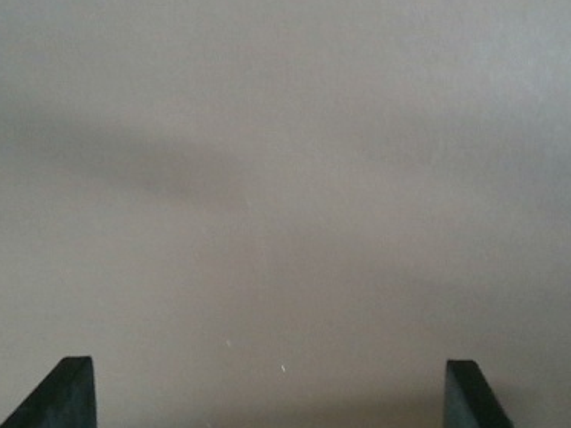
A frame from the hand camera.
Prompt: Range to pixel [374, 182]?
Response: about 32.2cm

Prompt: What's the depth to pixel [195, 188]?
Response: about 32.2cm

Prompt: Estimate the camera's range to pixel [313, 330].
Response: about 35.1cm

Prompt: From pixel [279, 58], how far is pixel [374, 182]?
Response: about 8.4cm

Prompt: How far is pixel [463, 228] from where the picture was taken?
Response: about 33.1cm

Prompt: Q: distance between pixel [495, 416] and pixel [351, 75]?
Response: about 21.4cm

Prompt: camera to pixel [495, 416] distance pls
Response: about 12.2cm

